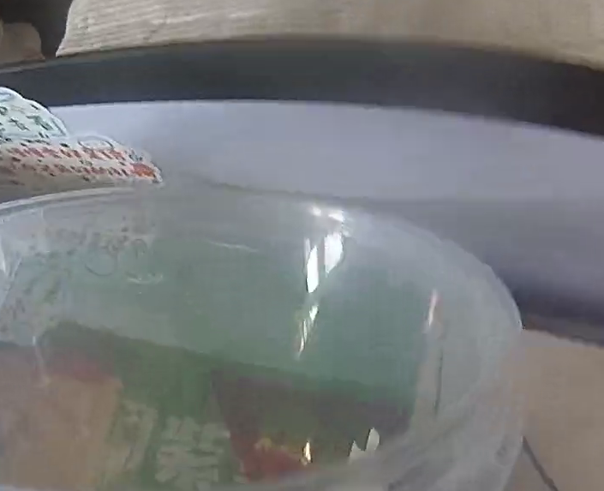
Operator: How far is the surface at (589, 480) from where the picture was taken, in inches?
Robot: 4.7 inches
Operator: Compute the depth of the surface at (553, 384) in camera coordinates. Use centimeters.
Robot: 12.9 centimeters
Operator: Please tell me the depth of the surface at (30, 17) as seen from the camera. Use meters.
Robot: 0.904 meters
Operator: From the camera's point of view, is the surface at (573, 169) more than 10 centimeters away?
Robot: no
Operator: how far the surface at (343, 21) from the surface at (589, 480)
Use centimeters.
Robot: 19.2 centimeters
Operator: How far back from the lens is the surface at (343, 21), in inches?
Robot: 8.5 inches
